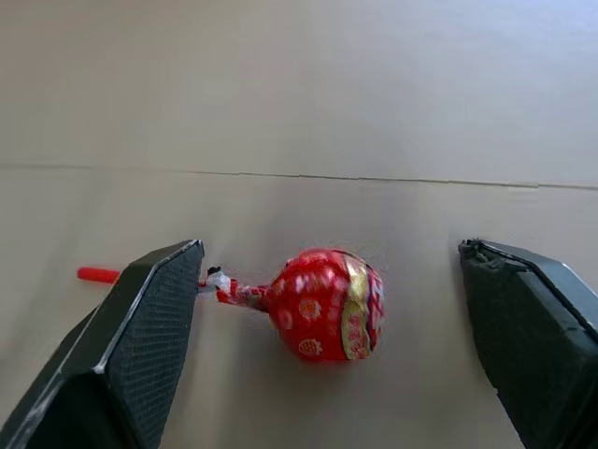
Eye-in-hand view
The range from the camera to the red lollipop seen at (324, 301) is 8cm.
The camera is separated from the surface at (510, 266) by 7cm.
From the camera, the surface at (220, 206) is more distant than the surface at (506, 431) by 4cm.
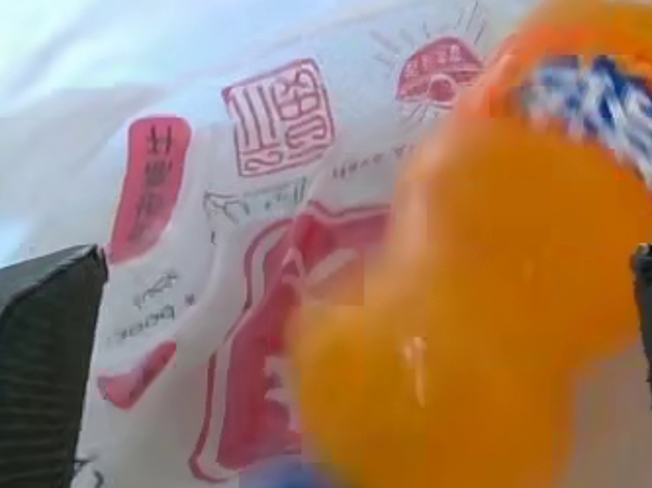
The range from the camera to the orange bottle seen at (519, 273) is 12cm.
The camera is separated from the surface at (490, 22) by 19cm.
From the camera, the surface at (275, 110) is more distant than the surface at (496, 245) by 8cm.
